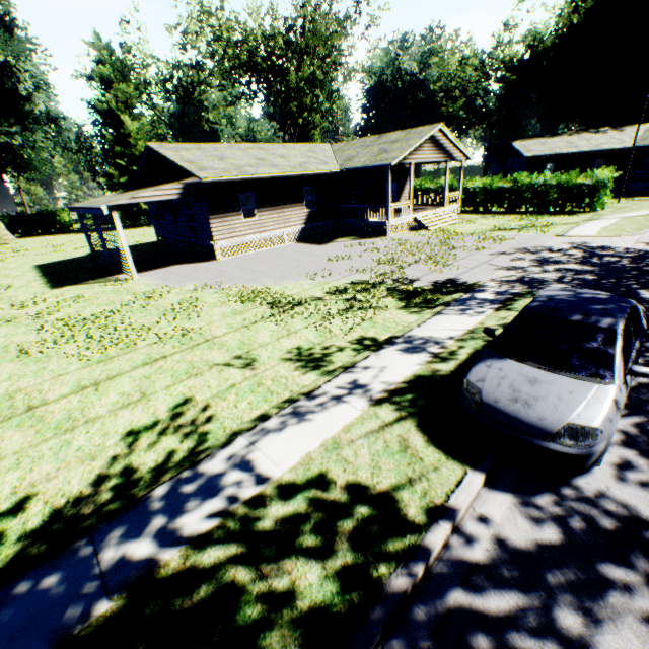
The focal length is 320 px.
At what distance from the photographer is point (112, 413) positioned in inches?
256

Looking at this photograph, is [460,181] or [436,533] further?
[460,181]

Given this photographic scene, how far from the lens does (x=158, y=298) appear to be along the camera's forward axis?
13.4 m

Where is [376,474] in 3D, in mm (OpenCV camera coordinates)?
(733, 2099, 4555)

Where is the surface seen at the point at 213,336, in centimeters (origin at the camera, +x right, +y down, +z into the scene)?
(-326, 34, 952)

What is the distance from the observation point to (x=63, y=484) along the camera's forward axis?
496cm

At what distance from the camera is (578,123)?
46.4 metres

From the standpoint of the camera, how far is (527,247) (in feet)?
53.2

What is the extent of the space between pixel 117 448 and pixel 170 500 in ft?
6.13

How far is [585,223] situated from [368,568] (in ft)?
81.5

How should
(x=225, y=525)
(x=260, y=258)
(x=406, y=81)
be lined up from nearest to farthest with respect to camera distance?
1. (x=225, y=525)
2. (x=260, y=258)
3. (x=406, y=81)

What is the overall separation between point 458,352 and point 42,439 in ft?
27.8

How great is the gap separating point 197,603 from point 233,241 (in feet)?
61.3

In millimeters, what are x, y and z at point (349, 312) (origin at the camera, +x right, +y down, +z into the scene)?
(791, -371, 10328)

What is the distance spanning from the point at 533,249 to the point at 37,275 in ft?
91.7

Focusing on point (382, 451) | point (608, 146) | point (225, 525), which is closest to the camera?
point (225, 525)

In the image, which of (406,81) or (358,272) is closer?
(358,272)

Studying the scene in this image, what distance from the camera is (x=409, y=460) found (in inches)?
186

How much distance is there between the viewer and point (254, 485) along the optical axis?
15.0 ft

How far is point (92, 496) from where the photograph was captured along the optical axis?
4.72 metres

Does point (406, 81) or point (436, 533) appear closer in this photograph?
point (436, 533)

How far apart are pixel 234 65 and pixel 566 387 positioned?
58.6 metres

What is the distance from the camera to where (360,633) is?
2982mm
